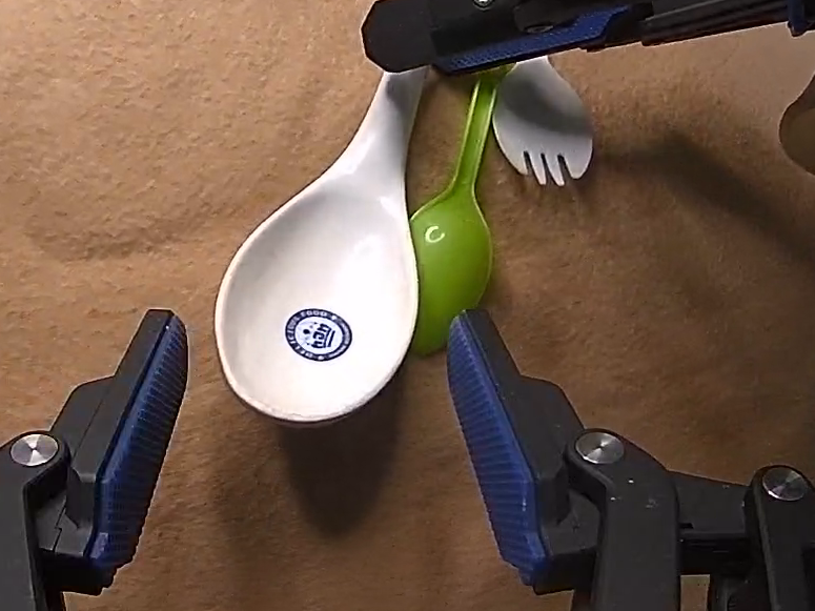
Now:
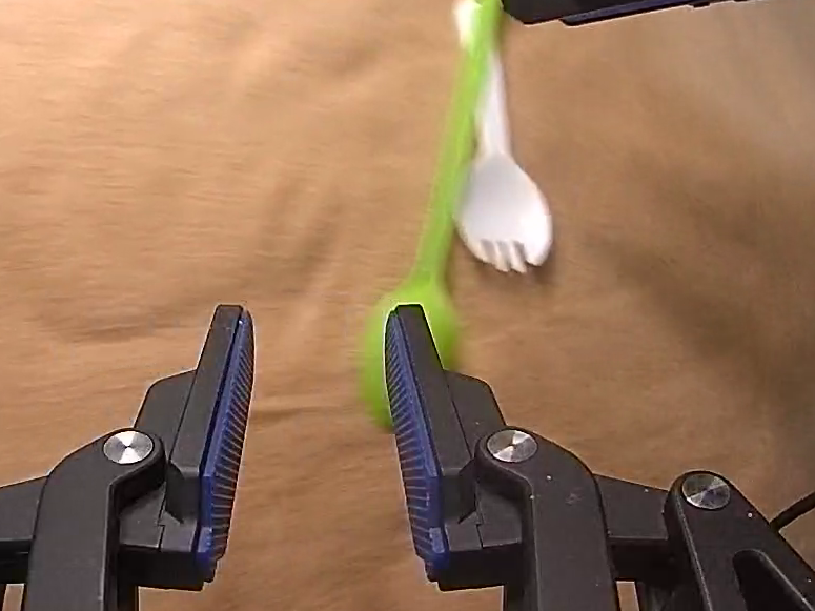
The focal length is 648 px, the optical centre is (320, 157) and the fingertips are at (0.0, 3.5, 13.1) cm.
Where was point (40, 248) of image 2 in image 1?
[37, 158]
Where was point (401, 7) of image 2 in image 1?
out of view
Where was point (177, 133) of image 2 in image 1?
[189, 32]
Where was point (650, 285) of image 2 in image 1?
[701, 205]
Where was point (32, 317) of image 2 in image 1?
[25, 233]
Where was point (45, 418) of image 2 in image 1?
[36, 346]
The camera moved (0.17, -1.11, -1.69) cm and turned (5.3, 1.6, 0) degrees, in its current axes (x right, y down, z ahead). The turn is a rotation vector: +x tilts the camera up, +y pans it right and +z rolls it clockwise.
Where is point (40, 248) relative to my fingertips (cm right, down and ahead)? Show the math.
Same point in image 1: (37, 158)
Lens distortion: too large to triangulate
Estimated depth ≈ 16.6 cm
Right of the camera ≈ -7.7 cm
Down from the camera ≈ 2.5 cm
Offset = (right, down, depth) − fingertips = (-7.7, 2.5, 16.6) − (0.0, 3.5, 13.1) = (-7.7, -1.0, 3.5) cm
Would the fingertips close on that exact spot? no
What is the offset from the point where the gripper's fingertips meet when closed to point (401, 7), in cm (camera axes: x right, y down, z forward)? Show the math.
Same point in image 1: out of view, so can't triangulate
Estimated depth ≈ 24.0 cm
Right of the camera ≈ 3.1 cm
Down from the camera ≈ -5.7 cm
Offset = (right, down, depth) − fingertips = (3.1, -5.7, 24.0) − (0.0, 3.5, 13.1) = (3.1, -9.2, 10.9) cm
Would the fingertips close on that exact spot? no
